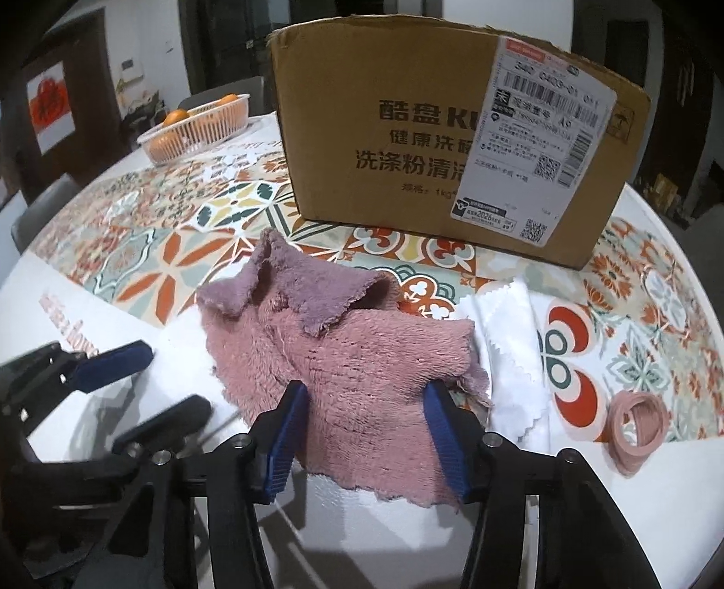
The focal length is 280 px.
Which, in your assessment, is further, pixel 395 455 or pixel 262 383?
pixel 262 383

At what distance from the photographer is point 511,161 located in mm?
135

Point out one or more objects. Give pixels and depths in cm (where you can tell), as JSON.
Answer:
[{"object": "cardboard box", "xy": [407, 133], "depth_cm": 14.2}, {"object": "fluffy pink cloth", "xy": [361, 353], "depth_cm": 11.4}, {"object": "rolled pink band", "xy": [636, 422]}]

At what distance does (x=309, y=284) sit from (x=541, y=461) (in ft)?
0.41

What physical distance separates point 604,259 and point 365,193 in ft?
0.73

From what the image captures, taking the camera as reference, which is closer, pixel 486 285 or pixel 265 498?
pixel 265 498

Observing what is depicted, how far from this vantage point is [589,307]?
0.498 feet

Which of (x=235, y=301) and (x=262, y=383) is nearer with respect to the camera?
(x=262, y=383)

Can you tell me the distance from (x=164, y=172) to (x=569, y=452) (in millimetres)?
585

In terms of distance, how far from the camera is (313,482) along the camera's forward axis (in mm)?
97

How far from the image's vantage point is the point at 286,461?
3.07 inches

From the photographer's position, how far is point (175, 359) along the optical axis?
0.441 ft

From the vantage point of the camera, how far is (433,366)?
107 millimetres

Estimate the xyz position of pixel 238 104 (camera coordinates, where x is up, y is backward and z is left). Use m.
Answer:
(0.366, -0.414, 0.235)

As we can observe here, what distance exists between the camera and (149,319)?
0.16m

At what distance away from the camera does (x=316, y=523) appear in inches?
3.34

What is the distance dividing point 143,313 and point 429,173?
0.22 metres

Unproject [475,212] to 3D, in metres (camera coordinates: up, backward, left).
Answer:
(0.054, -0.169, -0.073)
